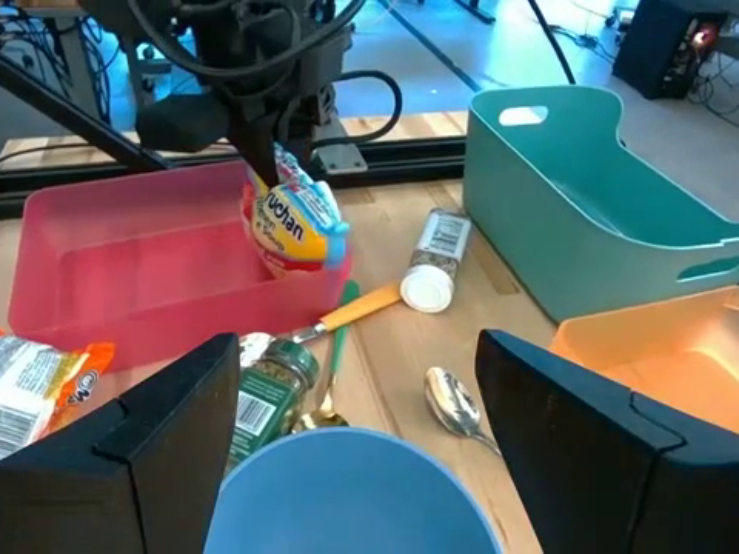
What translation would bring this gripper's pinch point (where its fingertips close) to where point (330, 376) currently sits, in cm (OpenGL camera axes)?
(-3.2, -6.0, -28.1)

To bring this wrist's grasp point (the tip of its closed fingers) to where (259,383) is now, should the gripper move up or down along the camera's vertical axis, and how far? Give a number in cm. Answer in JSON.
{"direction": "down", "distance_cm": 5.4}

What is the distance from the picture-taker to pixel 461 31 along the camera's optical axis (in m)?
3.904

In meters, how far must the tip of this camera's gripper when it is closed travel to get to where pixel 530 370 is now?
0.033

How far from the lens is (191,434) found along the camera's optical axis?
74 millimetres

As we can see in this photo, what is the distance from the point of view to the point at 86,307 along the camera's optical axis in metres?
0.418

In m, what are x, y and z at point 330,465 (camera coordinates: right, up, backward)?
(-0.023, -0.106, -0.282)

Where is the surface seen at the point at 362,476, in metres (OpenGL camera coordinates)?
(-0.005, -0.112, -0.285)

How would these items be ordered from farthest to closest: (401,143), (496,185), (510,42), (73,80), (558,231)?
(510,42) → (73,80) → (401,143) → (496,185) → (558,231)

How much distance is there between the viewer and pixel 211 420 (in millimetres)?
83

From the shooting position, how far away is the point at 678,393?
418 mm

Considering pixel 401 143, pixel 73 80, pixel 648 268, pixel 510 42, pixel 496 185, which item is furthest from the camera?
pixel 510 42

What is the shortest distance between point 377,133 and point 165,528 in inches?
23.01

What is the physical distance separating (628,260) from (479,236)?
7.66 inches

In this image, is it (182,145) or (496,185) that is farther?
(496,185)

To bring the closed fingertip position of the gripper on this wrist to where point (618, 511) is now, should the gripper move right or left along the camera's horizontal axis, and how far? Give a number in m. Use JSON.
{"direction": "right", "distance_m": 0.034}

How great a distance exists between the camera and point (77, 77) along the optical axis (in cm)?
131.7

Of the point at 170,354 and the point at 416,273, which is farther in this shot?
the point at 416,273

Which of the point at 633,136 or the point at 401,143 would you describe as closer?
the point at 401,143

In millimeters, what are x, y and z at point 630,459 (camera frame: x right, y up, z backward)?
(35, -25, -71)

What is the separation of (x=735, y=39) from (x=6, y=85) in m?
3.747

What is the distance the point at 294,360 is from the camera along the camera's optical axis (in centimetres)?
35.3

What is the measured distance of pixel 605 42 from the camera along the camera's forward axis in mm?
3657

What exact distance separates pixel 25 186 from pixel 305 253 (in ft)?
1.210

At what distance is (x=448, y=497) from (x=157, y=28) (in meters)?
0.305

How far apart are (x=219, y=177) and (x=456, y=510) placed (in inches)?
14.70

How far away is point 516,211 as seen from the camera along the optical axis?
0.471 m
